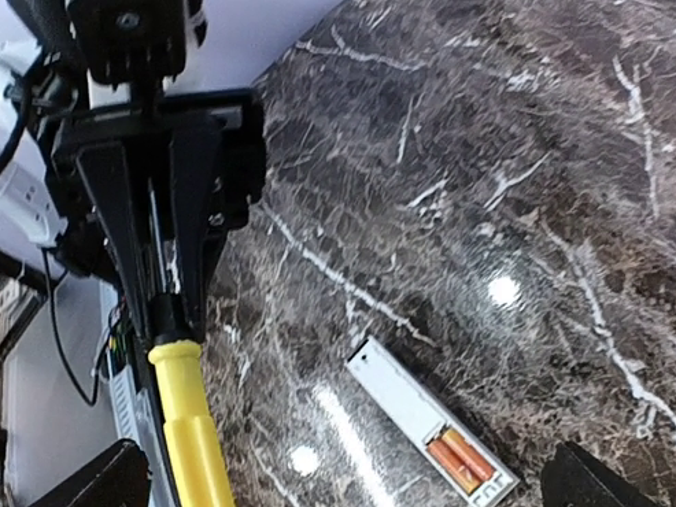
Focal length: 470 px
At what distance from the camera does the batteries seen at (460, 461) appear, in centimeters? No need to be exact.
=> 27 centimeters
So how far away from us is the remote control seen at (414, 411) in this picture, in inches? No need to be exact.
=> 12 inches
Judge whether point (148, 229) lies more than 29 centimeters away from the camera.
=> No
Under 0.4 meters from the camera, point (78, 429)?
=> No
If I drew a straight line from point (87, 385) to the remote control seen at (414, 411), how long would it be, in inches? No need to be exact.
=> 20 inches
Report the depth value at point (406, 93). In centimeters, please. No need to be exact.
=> 48 centimeters
